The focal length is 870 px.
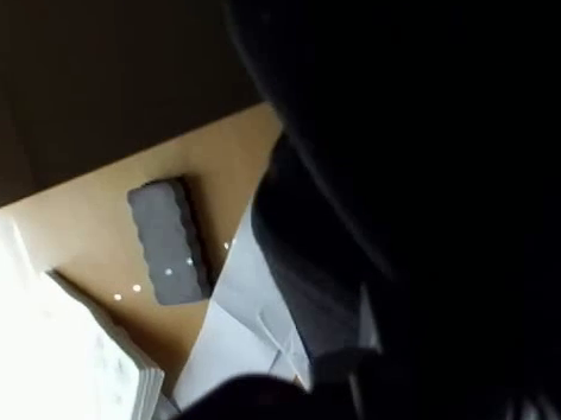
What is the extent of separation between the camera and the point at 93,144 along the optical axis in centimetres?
114.2

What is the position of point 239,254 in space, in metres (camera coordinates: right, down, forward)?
(-0.033, 0.036, 0.700)

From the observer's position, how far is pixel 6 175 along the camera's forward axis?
1.01 m

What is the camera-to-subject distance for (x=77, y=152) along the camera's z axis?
111.6 cm

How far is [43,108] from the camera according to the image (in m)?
1.09

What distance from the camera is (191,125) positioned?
1311 millimetres

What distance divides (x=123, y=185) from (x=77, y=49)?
452 millimetres

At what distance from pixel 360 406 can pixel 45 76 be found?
105.0 centimetres

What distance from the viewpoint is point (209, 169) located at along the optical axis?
710mm

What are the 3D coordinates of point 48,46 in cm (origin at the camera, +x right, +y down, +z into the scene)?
(-29.7, -20.9, 112.0)

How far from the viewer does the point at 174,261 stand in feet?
2.41

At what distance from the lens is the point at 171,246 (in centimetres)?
73.3

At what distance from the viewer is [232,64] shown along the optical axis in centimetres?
142.1

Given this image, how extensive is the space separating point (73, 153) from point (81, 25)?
188 millimetres

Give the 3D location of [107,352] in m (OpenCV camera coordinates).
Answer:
(-0.162, 0.135, 0.814)

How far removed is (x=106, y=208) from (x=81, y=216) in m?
0.04

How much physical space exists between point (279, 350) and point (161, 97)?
0.66 meters

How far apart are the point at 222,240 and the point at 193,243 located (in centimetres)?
2.6
